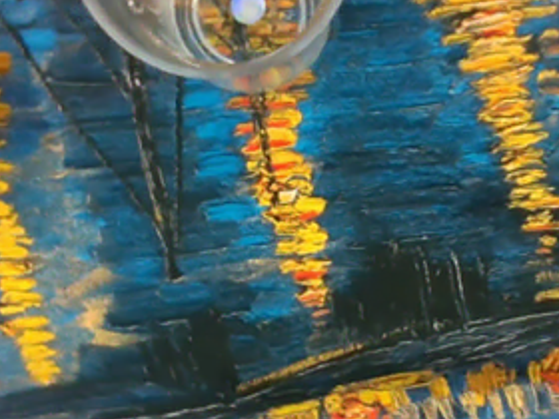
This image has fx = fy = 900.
**Question:** I want to know how far the point at (418,72) is from the point at (362,366). I need it in centimeters. Number only.
**Answer:** 13.8

**Question:** Where along the depth axis is the point at (176,132), counting from the camera, in centimeters? Number only.
**Answer:** 41.9

**Question:** Could you estimate how far the point at (528,80) is from the camera, in centimeters? Number only.
**Answer:** 41.0

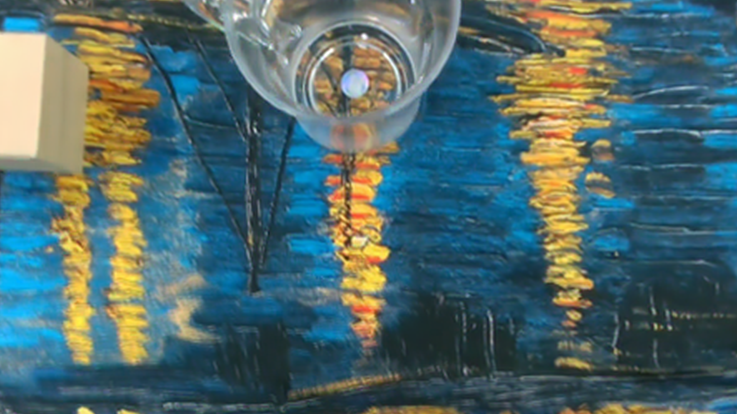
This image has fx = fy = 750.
**Question:** I want to know how far the point at (383,37) is from the point at (118,62). I need it in centimeters. Number only.
**Answer:** 14.8

**Question:** Where along the depth axis is the point at (308,98), counting from the camera, in centimeters? Number only.
**Answer:** 41.8

**Question:** Could you estimate how far the point at (383,37) is from the camera, in centimeters? Number only.
**Answer:** 41.9

